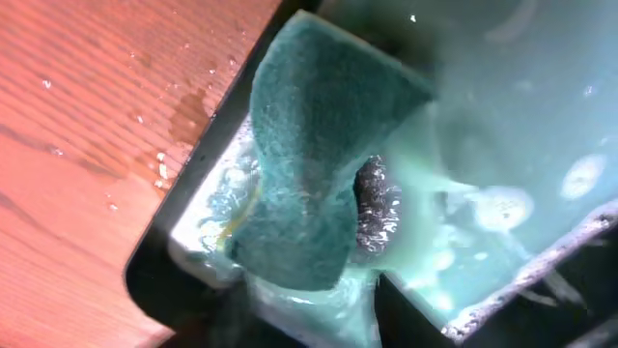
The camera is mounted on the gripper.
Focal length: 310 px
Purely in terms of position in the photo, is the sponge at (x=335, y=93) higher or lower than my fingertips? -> The sponge at (x=335, y=93) is higher in the photo.
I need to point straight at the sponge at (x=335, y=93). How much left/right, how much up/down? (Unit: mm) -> Needs 9 mm right and 49 mm up to point at the sponge at (x=335, y=93).
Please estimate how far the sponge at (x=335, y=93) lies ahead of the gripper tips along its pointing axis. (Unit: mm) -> The sponge at (x=335, y=93) is 43 mm ahead.
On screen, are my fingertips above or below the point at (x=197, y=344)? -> In the picture, the fingertips are above the point at (x=197, y=344).
